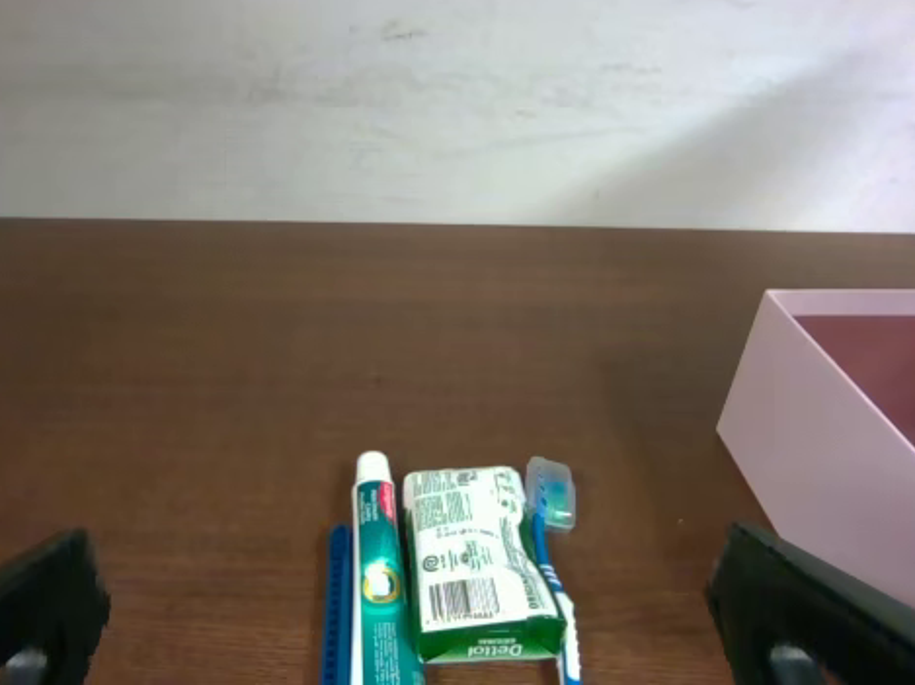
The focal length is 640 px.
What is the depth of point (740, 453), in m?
0.345
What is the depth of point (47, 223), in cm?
62.5
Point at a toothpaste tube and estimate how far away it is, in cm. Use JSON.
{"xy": [379, 541], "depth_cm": 27.6}
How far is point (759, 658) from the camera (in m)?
0.084
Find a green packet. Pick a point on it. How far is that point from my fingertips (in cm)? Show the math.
Where the fingertips would meet: pixel (406, 560), depth ≈ 9.5 cm
Green packet: pixel (486, 617), depth ≈ 23.4 cm
Ahead = object depth - fingertip depth = 23.4 - 9.5 = 13.9 cm
Right of the fingertips ≈ 2.8 cm
Down from the fingertips ≈ 7.1 cm
Distance = √(ahead² + right² + down²) = √(13.9² + 2.8² + 7.1²) = 15.9 cm
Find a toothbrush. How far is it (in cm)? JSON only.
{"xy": [549, 477], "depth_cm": 32.0}
